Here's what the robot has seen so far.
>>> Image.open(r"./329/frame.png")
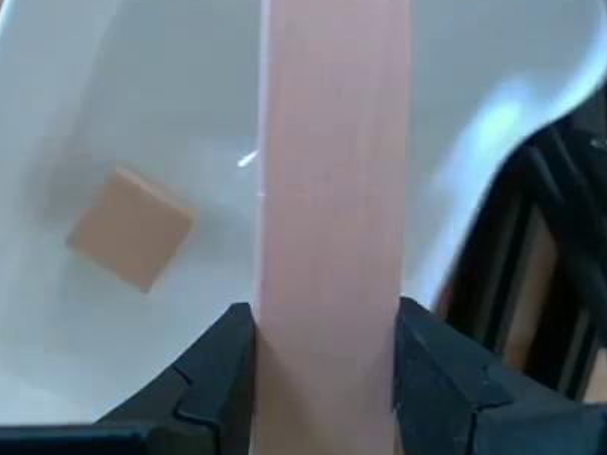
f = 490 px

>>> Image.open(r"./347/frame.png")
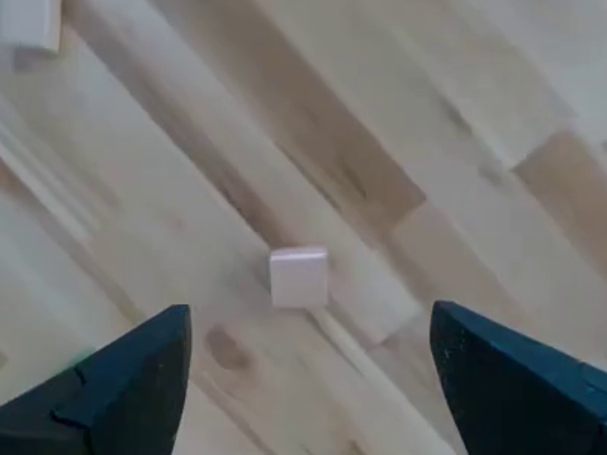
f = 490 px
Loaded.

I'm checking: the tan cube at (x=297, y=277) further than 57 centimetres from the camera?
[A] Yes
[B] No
B

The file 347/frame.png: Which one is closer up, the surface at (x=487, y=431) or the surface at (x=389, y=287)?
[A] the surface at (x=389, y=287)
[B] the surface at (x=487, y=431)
B

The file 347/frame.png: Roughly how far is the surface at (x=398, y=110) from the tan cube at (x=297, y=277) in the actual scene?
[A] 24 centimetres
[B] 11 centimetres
B

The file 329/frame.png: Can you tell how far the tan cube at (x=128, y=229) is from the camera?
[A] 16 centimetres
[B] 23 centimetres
A

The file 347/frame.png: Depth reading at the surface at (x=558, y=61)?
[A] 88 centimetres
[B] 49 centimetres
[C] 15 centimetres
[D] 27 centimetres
D

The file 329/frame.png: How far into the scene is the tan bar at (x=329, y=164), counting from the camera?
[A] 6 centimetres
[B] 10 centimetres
B

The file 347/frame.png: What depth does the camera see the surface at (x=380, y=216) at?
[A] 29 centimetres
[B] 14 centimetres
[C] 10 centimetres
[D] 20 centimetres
A

